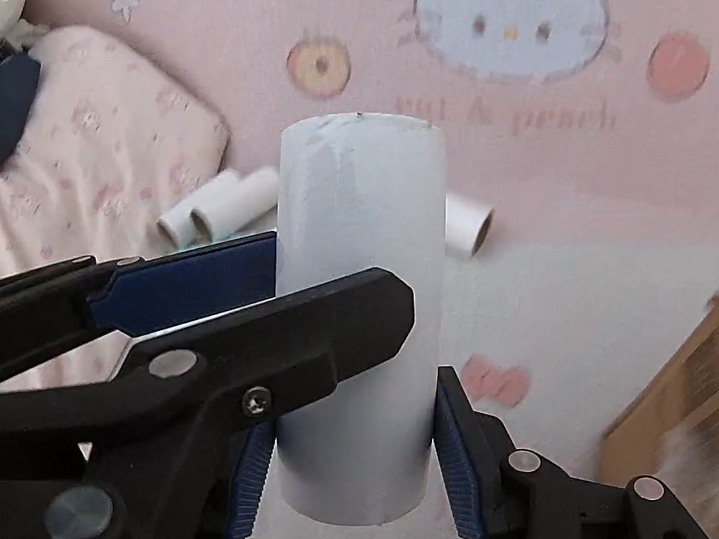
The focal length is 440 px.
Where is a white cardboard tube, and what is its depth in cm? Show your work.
Pixel: (231, 209)
Opposite edges: (228, 185), (248, 223)
Apparent size = sqrt((248 - 228)**2 + (223 - 185)**2) = 43 px
Actual size ~ 4.3 cm
Distance = focal length * actual size / apparent size = 440 * 4.3 / 43 = 44.0 cm
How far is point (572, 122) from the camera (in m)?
0.357
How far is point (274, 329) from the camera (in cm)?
6.6
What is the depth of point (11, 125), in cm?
35.7
